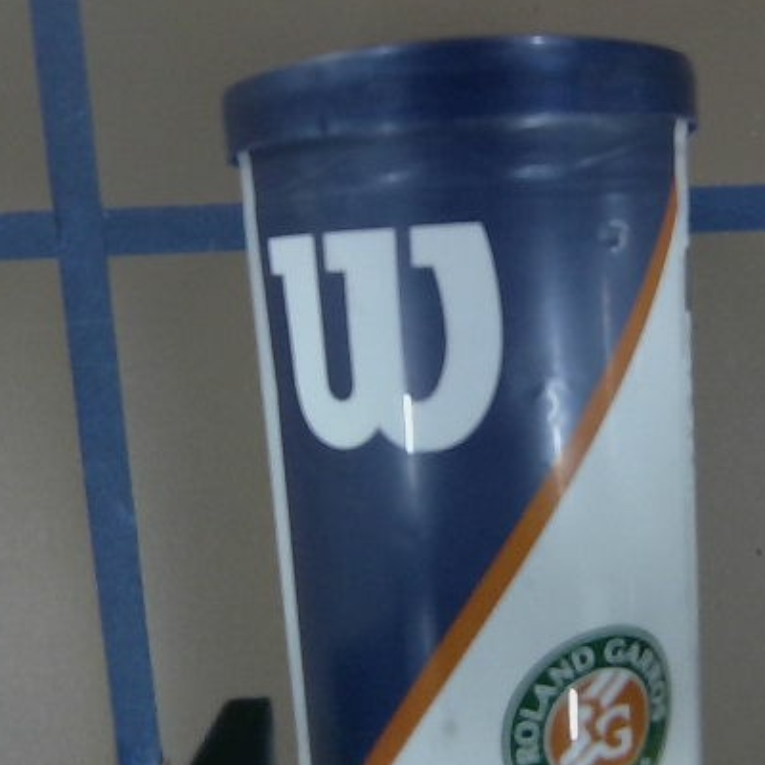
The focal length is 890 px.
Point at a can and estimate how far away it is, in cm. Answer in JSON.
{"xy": [465, 207], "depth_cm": 11.6}
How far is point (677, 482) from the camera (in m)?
0.14
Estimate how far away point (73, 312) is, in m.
0.19
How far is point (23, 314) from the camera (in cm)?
18.9
